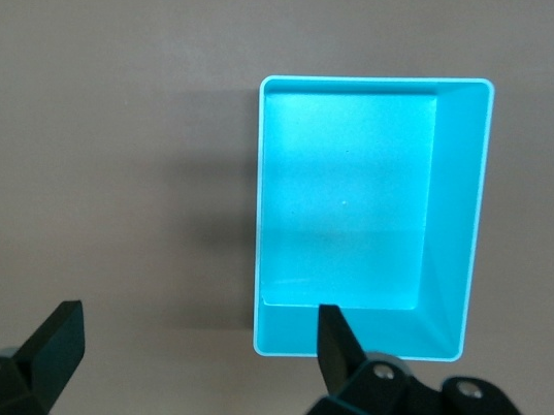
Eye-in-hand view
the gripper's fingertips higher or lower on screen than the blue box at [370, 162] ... Lower.
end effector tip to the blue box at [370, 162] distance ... 41 centimetres.
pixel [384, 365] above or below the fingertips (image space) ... Below.
